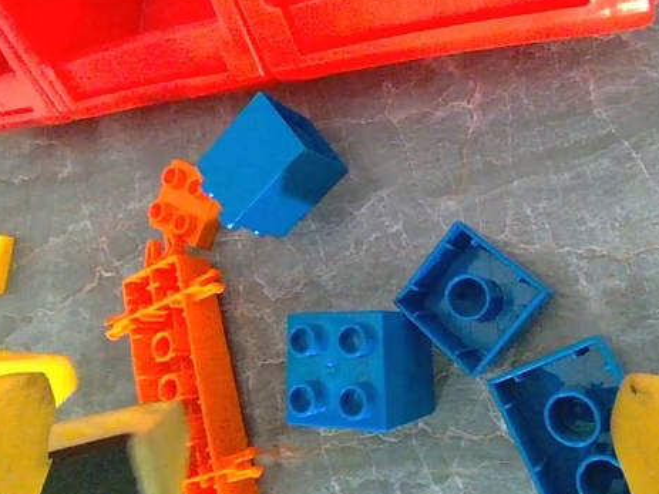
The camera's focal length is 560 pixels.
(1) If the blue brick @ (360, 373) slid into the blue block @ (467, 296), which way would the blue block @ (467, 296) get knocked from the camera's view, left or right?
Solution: Right
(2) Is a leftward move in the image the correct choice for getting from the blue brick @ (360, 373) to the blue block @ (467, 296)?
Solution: No
